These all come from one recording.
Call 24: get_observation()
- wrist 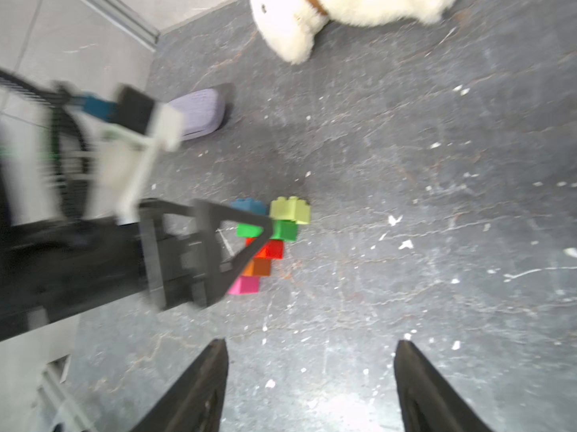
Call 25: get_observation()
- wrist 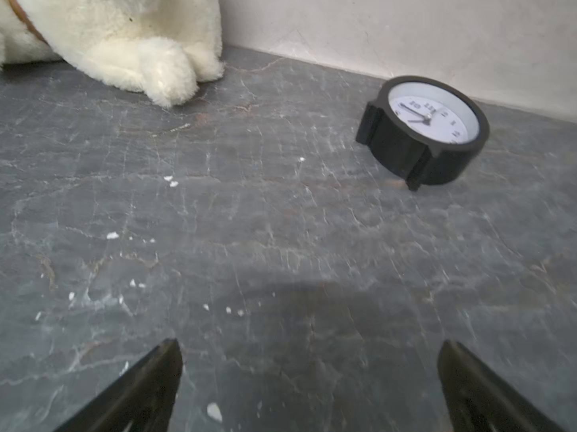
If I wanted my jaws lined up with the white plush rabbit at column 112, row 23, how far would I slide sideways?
Left: 0.167 m
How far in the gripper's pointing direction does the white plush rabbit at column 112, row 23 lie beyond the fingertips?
0.192 m
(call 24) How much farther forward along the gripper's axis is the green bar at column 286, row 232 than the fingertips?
0.180 m
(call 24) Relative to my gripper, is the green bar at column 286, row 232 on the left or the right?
Left
